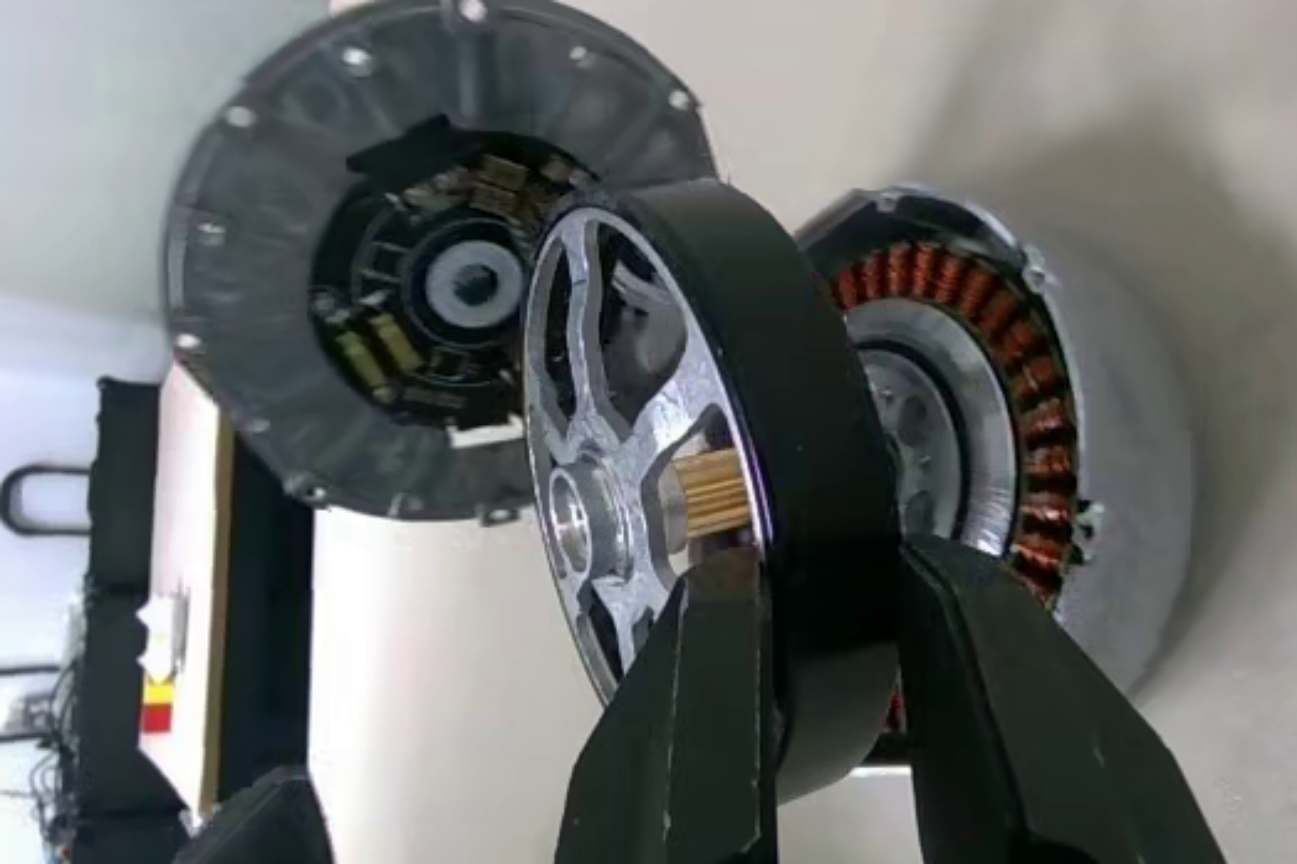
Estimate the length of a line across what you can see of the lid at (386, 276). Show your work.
Actual size ≈ 7.9 cm
Edge pixels: (275, 472), (544, 1)
Size in the image = √((544 - 275)² + (472 - 1)²) = 542 px
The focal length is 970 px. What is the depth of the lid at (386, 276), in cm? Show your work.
Depth = focal length · actual size / size in the image = 970 · 7.9 / 542 = 14.1 cm
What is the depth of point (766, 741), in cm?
6.9
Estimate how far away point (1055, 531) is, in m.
0.130
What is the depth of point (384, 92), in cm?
12.5
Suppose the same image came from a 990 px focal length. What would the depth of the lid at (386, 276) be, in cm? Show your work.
Depth = focal length · actual size / size in the image = 990 · 7.9 / 542 = 14.4 cm
